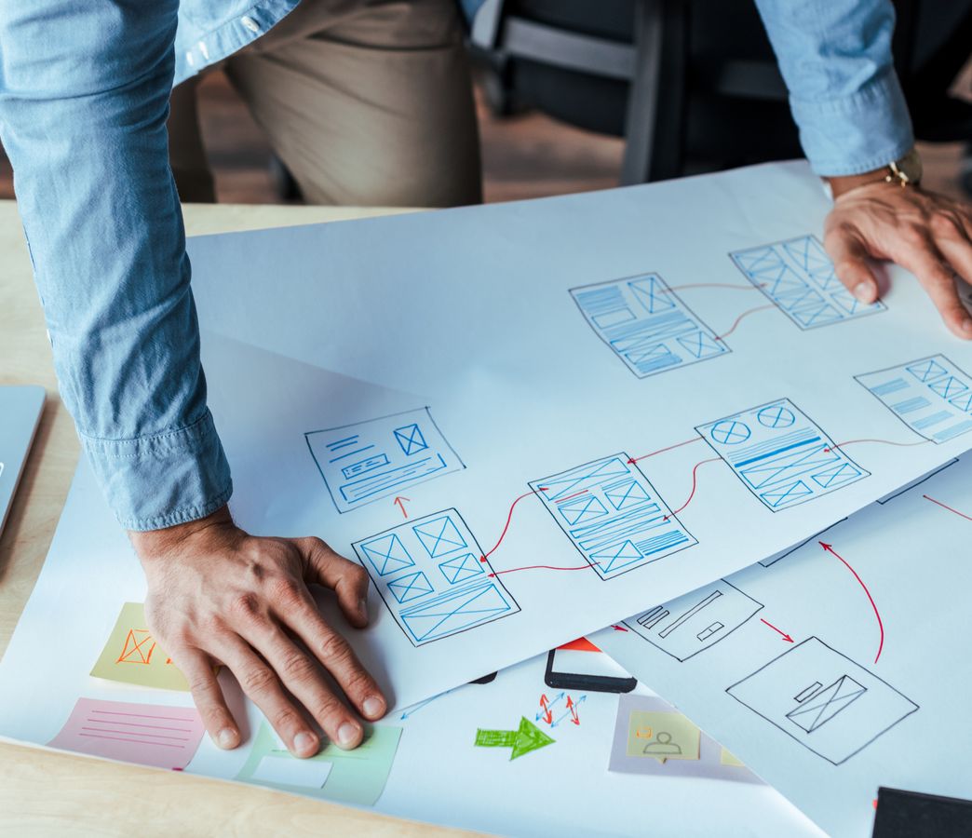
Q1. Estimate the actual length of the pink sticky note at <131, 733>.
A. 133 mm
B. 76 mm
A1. B.

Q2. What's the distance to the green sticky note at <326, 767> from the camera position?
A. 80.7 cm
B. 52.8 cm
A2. A.

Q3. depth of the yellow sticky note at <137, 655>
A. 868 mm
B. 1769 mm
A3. A.

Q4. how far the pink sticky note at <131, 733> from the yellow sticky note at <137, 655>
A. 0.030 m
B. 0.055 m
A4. B.

